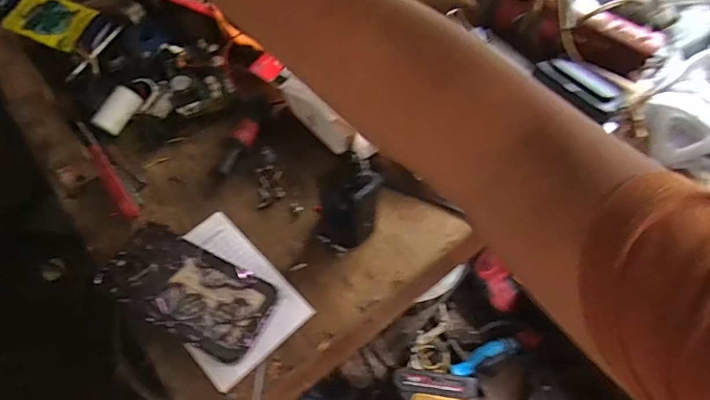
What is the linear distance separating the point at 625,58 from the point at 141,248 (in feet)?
1.890

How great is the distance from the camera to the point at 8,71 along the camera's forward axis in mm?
549

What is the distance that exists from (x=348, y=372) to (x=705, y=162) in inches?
24.24

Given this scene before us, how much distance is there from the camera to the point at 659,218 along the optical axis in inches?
6.77

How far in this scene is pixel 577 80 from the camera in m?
0.542

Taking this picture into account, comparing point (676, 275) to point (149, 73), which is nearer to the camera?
point (676, 275)

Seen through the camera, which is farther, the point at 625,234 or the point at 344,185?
the point at 344,185

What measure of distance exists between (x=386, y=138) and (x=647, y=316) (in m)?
0.145

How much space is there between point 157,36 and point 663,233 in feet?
1.987

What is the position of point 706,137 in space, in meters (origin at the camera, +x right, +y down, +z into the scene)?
(0.469, -0.083, 0.613)

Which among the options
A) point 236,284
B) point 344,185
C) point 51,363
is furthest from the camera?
point 51,363

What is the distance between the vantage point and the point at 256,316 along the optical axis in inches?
16.28

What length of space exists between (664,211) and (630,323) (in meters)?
0.044

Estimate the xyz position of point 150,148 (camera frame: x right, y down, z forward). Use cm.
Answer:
(-23.3, -5.9, 52.3)

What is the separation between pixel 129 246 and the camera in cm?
44.3

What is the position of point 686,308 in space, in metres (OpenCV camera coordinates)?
(0.112, 0.037, 0.155)

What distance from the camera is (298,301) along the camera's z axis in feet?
1.407

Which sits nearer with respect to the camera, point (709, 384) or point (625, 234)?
point (709, 384)

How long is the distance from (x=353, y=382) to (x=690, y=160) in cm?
60.4

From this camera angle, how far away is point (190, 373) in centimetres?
39.5

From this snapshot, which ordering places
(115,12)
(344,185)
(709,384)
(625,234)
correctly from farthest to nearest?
(115,12) → (344,185) → (625,234) → (709,384)

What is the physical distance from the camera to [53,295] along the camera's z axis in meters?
0.773

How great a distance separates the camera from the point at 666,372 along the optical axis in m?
0.163
